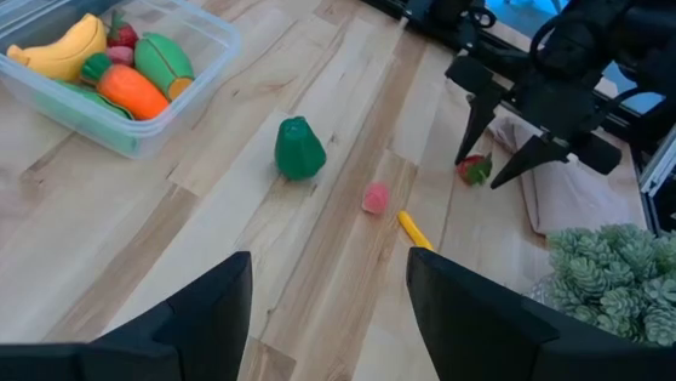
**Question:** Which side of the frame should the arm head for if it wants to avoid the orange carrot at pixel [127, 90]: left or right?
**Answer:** right

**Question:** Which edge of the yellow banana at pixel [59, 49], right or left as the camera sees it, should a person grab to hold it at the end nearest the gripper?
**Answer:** right

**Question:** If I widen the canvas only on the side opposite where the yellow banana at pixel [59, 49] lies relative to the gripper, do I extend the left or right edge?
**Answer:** right

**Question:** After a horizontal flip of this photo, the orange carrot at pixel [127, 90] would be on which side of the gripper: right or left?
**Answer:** right

